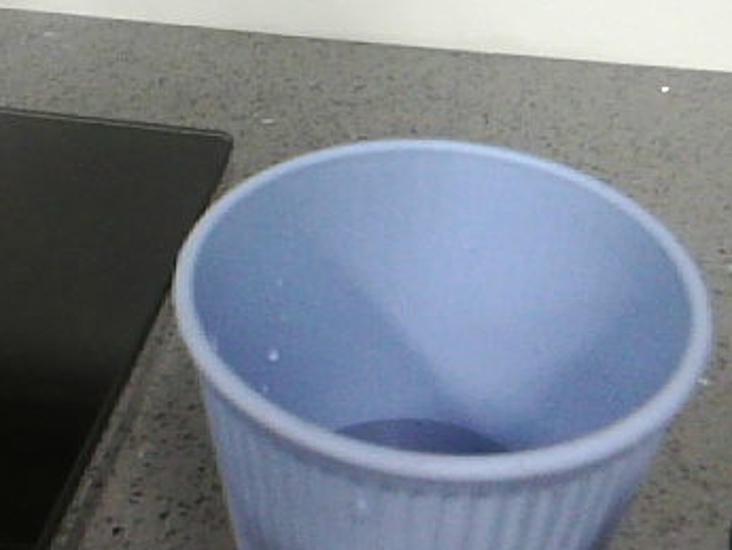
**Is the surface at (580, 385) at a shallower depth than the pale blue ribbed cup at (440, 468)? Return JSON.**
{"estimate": false}

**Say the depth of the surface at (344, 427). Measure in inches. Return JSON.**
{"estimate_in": 8.7}

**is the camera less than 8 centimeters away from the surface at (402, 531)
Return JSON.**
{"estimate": false}

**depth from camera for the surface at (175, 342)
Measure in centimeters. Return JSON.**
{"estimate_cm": 30.8}

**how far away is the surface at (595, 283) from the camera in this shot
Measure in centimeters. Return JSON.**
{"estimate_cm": 18.9}

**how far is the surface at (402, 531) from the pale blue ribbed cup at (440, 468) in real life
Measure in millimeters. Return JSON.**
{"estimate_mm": 15}

